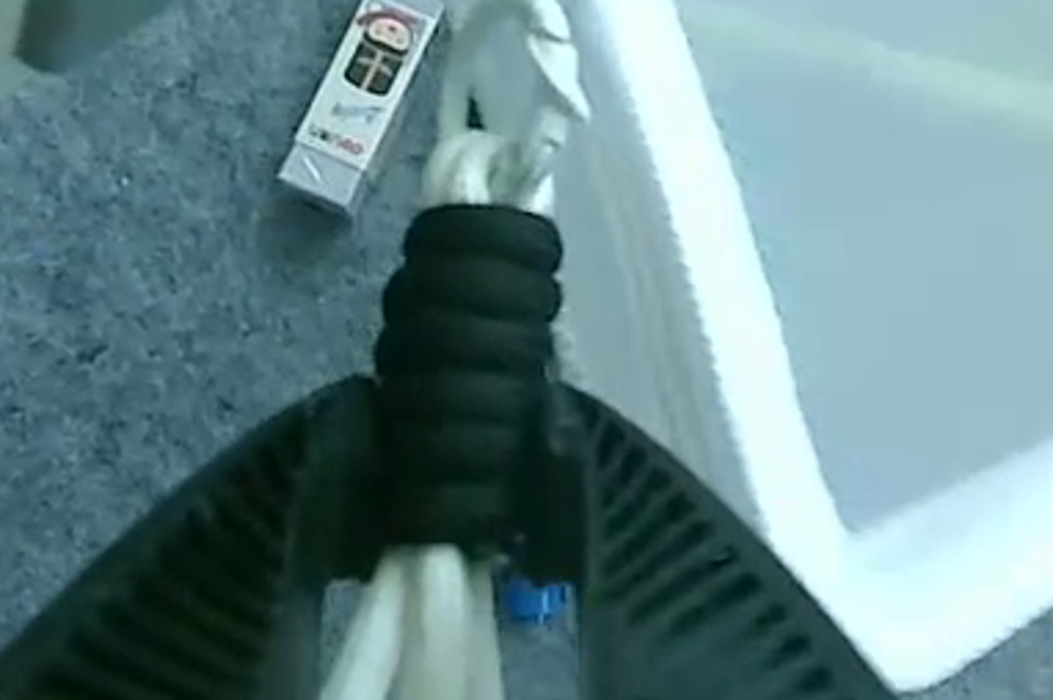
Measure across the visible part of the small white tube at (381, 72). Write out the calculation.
True size ≈ 1.6 cm
Edge pixels: (337, 51), (409, 86)
Apparent size = √((409 - 337)² + (86 - 51)²) = 80 px
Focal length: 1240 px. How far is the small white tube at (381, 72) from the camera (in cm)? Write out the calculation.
Distance = focal length · true size / apparent size = 1240 · 1.6 / 80 = 24.8 cm
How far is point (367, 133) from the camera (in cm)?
24.7
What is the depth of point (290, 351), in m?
0.255
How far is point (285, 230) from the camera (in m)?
0.259
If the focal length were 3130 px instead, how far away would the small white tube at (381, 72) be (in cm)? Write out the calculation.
Distance = focal length · true size / apparent size = 3130 · 1.6 / 80 = 62.6 cm
